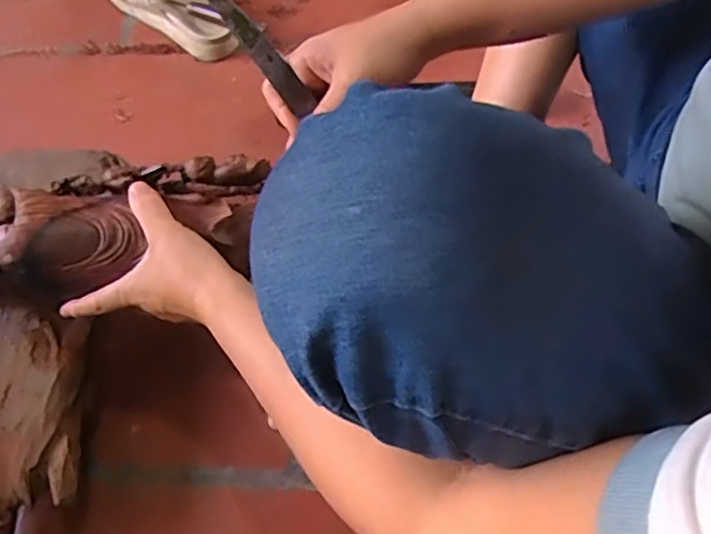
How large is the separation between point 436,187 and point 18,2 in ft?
2.932

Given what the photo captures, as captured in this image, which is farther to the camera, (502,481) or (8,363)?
(8,363)

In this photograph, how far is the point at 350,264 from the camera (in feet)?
0.556

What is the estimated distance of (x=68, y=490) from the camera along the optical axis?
48.8cm

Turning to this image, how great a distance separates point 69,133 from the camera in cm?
73.1

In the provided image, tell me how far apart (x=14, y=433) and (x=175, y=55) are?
49.8cm

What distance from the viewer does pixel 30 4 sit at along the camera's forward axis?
0.837m

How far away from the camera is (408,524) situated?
0.269 m

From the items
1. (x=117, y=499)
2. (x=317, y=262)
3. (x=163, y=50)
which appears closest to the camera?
(x=317, y=262)

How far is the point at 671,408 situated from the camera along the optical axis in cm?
21.7

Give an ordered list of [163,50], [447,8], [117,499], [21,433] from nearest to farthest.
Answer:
[447,8] → [21,433] → [117,499] → [163,50]

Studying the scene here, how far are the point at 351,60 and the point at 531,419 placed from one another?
294 mm

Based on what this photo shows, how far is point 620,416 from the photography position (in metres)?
0.220

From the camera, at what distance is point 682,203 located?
0.366m

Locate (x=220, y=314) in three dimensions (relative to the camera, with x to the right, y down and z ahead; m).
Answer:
(-0.087, 0.030, 0.401)

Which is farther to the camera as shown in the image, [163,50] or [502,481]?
[163,50]

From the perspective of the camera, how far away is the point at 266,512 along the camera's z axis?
0.551 m

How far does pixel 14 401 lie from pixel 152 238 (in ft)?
0.664

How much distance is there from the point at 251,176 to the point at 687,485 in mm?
377

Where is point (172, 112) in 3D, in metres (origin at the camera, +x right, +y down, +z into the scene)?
(-0.223, -0.187, 0.757)

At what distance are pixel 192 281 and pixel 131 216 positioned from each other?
87mm

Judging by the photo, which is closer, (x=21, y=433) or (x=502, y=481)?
(x=502, y=481)

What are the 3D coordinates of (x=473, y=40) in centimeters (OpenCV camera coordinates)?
(7.9, -15.4, 43.9)
